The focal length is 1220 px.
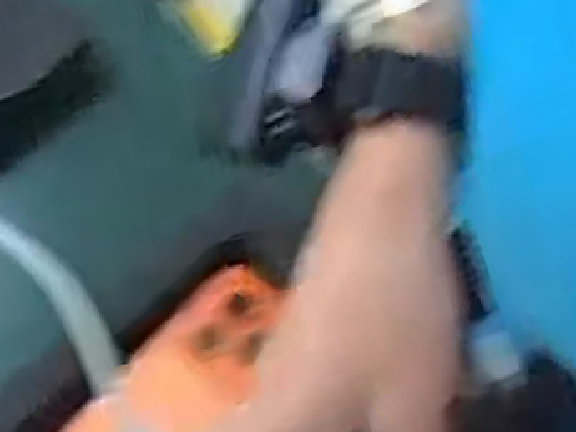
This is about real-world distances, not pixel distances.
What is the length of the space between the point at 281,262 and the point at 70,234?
0.171 m

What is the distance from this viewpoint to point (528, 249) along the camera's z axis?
0.387 metres

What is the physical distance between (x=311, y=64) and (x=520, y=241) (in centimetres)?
9.1

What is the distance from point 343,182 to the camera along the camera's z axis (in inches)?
16.47

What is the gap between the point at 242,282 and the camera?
1.836 feet

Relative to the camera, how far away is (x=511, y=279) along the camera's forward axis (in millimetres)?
406

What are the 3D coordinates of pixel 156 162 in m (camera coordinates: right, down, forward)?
(-0.078, -0.031, 0.712)

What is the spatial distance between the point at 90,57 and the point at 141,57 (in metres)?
0.030

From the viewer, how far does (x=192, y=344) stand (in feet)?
1.796

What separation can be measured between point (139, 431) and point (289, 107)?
0.604 feet

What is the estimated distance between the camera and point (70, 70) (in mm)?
701

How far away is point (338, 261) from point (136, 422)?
0.158 meters

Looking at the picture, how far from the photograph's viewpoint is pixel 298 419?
42.7 centimetres

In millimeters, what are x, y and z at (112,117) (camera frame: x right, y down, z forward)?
(-103, -58, 712)

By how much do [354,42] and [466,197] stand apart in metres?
0.064

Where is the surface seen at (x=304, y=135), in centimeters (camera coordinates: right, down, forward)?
(0.6, -2.8, 43.4)

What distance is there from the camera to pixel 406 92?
41.3 centimetres

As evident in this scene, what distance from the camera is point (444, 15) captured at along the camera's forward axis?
1.351 ft
